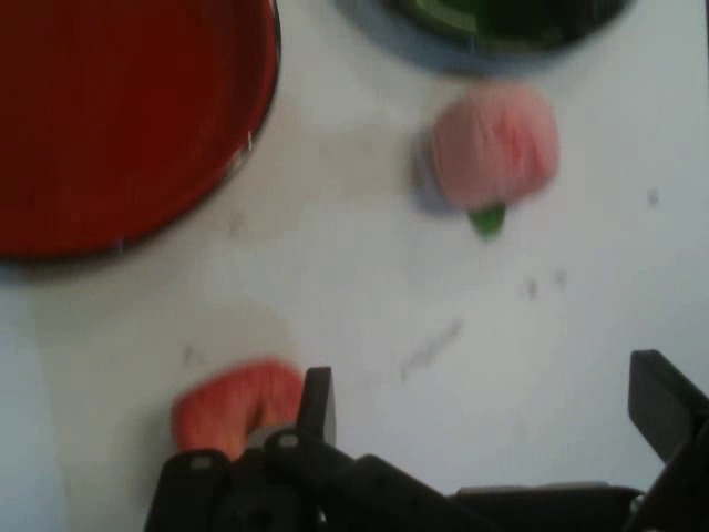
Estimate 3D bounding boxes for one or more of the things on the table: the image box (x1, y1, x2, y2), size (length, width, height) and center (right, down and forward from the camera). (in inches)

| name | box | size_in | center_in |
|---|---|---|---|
| pink peach toy | [431, 81, 559, 235] | [2.7, 2.4, 2.5] | [3.0, -2.4, 15.4] |

